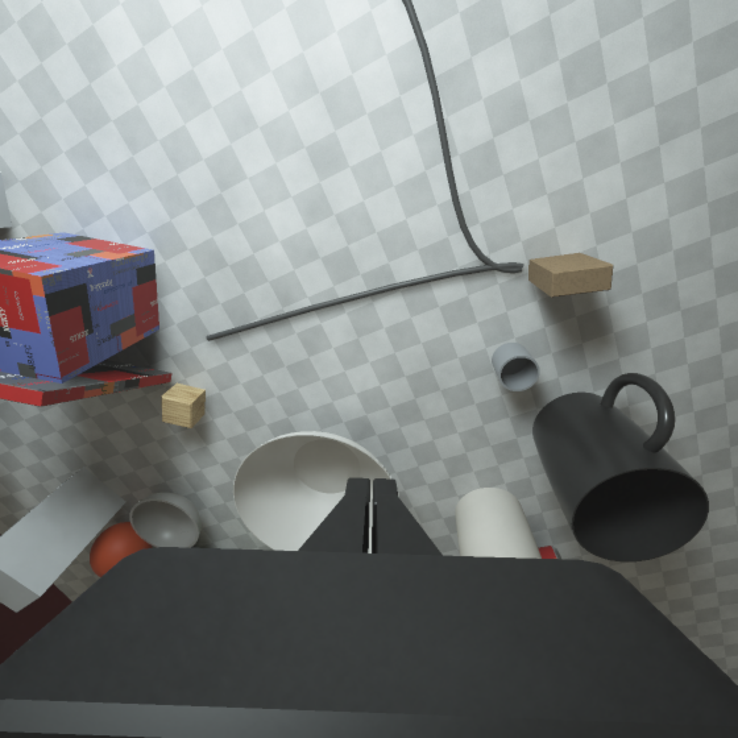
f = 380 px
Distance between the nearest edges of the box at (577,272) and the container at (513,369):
58 millimetres
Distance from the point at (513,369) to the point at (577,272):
119 millimetres
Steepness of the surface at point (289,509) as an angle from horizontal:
48 degrees
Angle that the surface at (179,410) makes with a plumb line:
90 degrees
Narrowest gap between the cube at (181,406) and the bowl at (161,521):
110 millimetres
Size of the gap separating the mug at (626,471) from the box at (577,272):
80 millimetres
